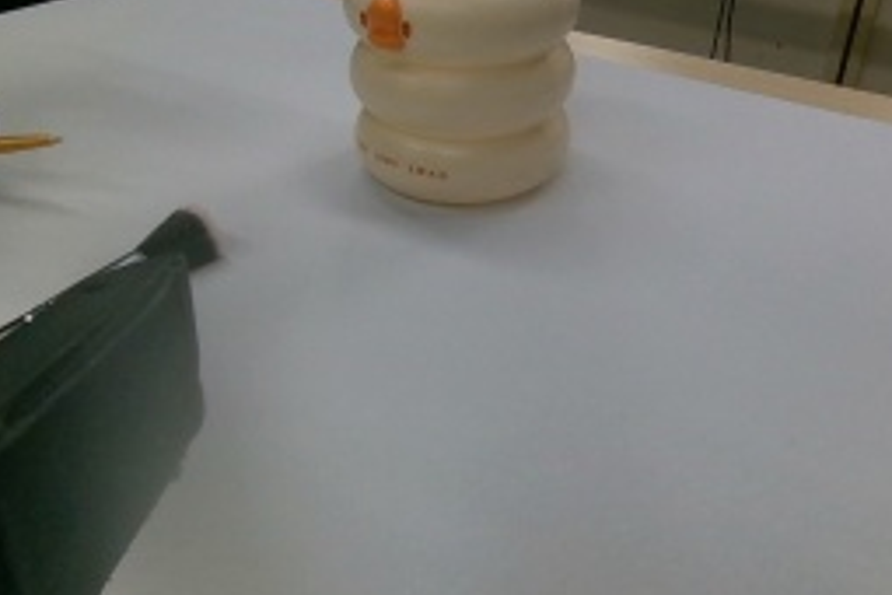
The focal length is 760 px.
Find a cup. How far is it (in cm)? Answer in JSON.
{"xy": [463, 75], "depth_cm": 30.9}
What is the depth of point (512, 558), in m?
0.20
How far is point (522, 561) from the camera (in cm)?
19.6
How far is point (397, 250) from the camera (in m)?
0.32
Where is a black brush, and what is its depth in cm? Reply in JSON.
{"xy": [180, 236], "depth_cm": 29.7}
